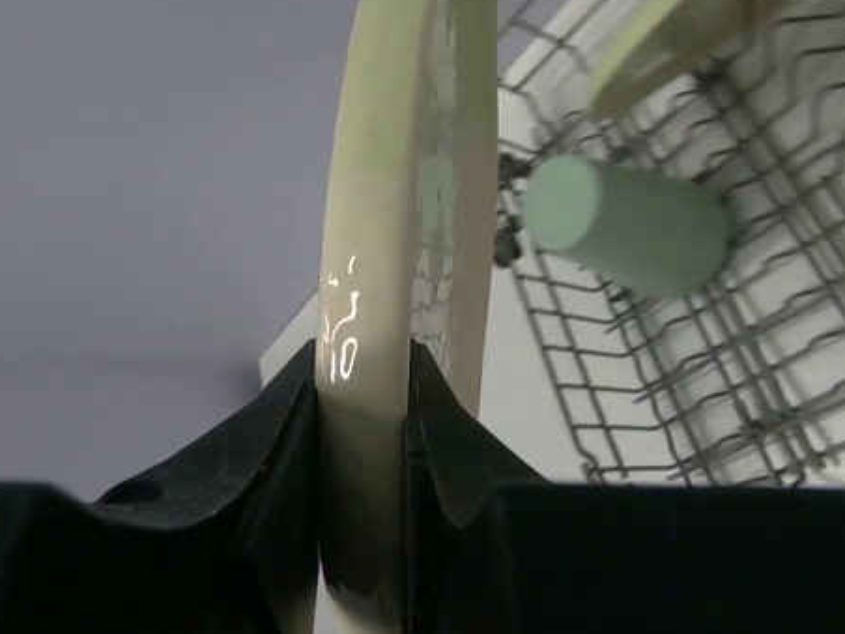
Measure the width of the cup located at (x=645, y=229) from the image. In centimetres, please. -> 7.1 centimetres
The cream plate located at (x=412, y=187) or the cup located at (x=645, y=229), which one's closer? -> the cream plate
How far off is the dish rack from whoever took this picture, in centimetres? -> 44.6 centimetres
